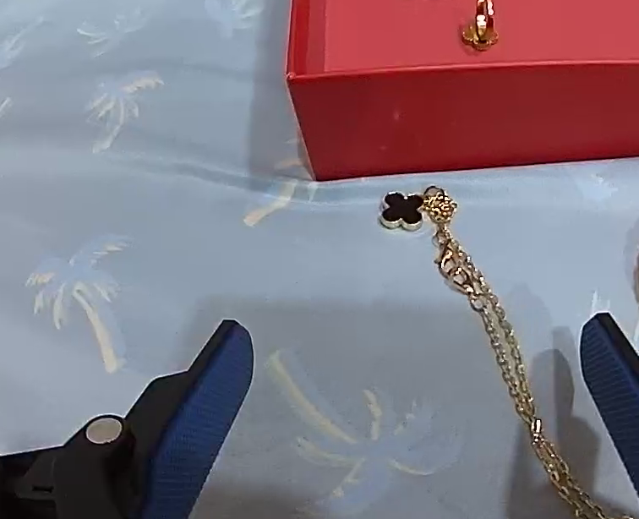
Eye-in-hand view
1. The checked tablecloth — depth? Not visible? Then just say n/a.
n/a
2. What's the z-distance of the shallow red cardboard box at (580,123) from the camera? Not visible? Then just say n/a.
0.138 m
3. What's the camera's distance to the black clover charm? Not visible? Then just say n/a.
0.155 m
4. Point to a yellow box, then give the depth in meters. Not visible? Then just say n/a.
n/a
